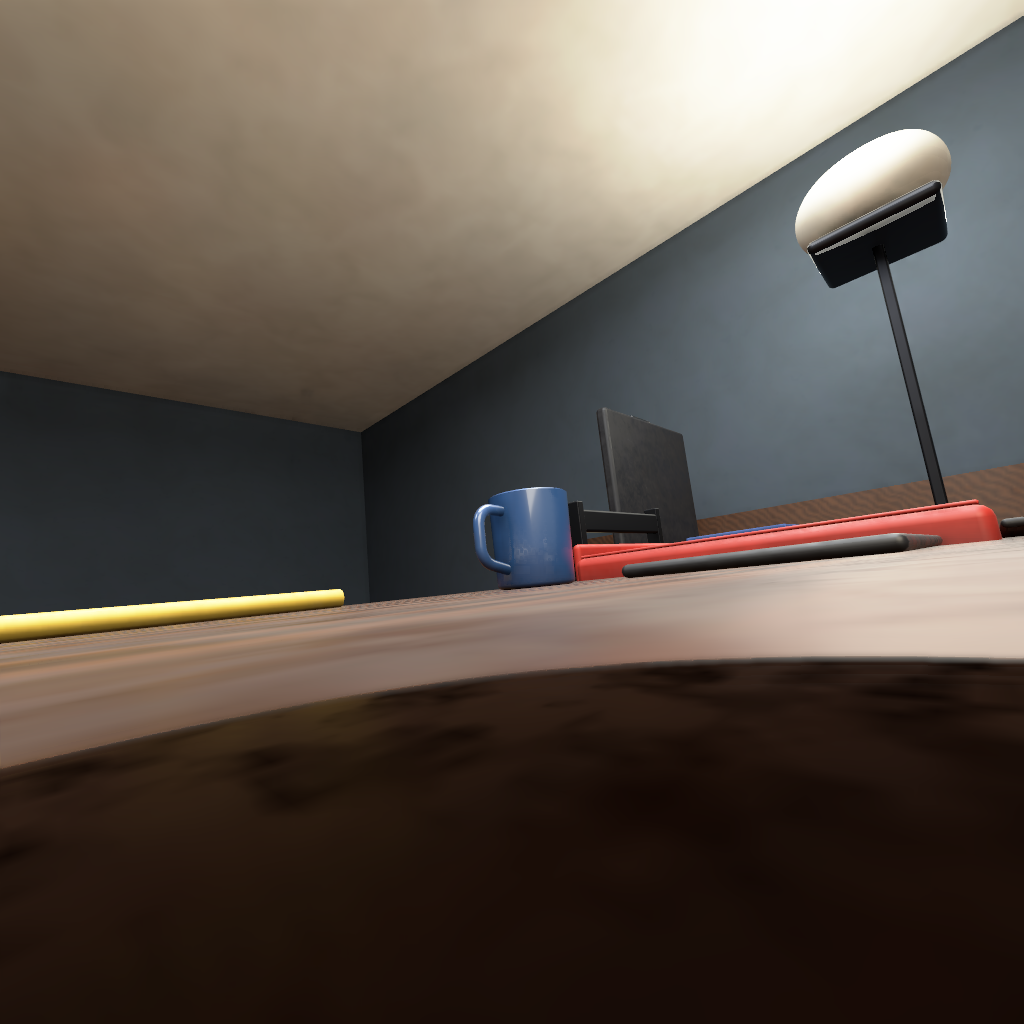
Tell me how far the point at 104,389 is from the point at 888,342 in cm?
647.3

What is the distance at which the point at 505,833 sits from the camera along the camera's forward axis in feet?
0.276

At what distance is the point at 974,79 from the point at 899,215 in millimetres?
1492

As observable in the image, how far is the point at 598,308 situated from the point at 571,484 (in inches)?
56.76

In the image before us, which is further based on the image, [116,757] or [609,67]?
[609,67]

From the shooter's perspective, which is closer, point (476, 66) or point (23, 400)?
point (476, 66)

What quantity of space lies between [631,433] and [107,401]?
17.231ft

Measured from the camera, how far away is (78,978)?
0.195 feet

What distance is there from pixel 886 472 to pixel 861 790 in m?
3.047

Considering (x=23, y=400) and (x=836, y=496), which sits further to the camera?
(x=23, y=400)

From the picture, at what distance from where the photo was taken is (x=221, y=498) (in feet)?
17.222

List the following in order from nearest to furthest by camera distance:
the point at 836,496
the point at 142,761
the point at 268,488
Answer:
the point at 142,761 → the point at 836,496 → the point at 268,488

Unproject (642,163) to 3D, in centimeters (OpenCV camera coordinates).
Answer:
(76.4, -204.1, 274.4)

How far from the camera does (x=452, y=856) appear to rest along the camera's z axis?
0.257ft

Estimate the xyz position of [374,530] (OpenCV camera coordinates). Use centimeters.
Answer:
(-183.5, 24.7, 625.0)

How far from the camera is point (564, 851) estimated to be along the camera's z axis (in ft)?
0.251

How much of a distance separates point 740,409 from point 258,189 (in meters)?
3.143

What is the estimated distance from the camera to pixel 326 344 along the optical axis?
4.310 meters

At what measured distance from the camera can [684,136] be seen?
8.529 feet

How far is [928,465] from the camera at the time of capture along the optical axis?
1.687 meters

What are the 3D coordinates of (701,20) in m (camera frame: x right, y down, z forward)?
(0.832, -2.157, 2.056)

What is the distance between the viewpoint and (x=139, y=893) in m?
0.077

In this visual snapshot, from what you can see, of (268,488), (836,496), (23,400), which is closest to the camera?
(836,496)
